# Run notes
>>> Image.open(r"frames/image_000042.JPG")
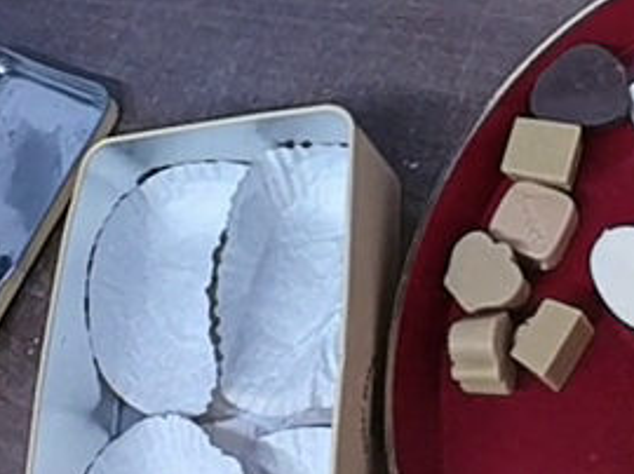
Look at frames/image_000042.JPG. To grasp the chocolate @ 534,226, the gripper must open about 3 centimetres.
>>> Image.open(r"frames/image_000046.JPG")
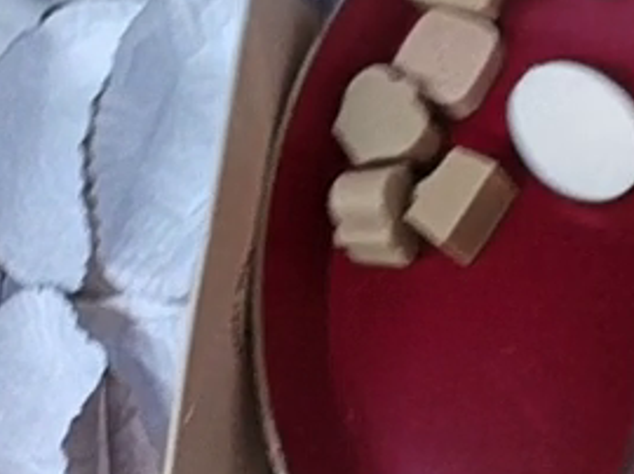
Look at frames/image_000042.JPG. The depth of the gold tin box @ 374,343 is 25 centimetres.
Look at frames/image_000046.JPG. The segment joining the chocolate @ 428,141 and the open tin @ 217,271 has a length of 6 centimetres.
